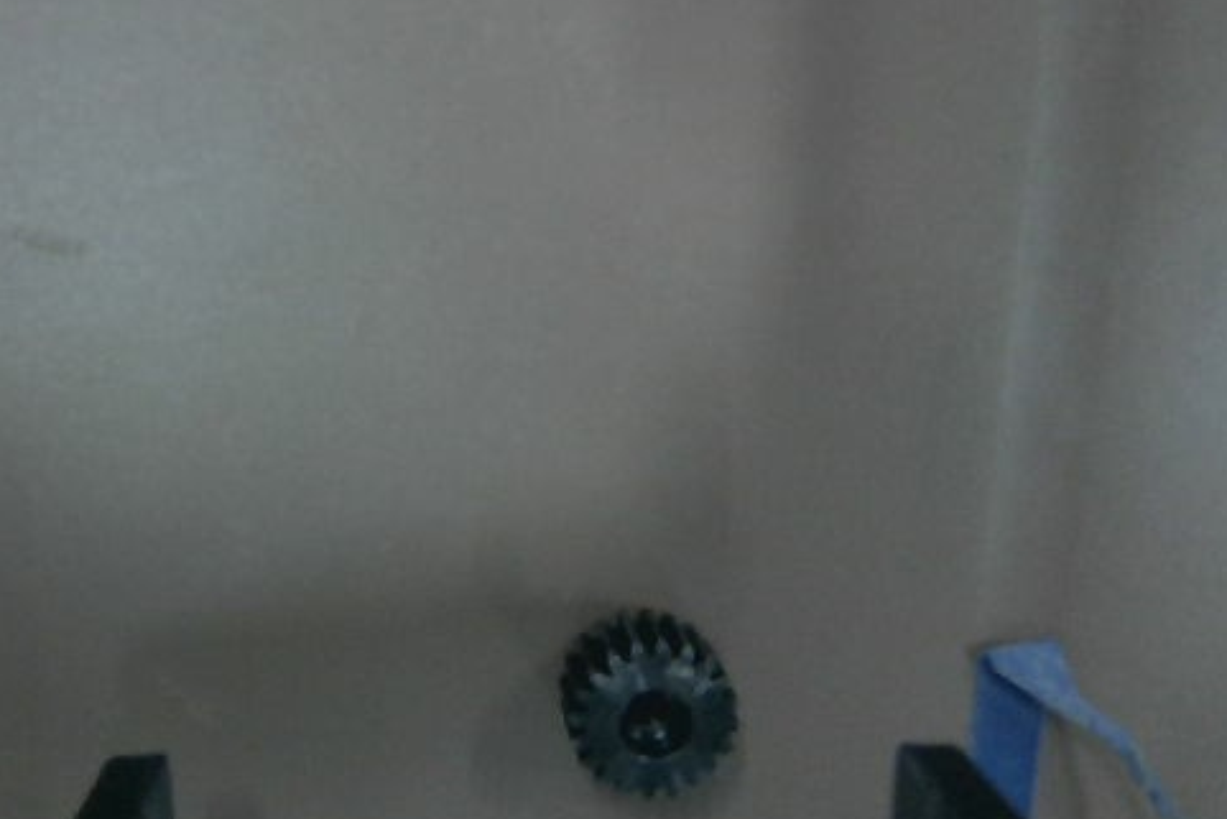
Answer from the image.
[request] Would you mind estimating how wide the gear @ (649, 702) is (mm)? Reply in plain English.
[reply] To fit around the gear @ (649, 702), the fingers should spread 22 millimetres.
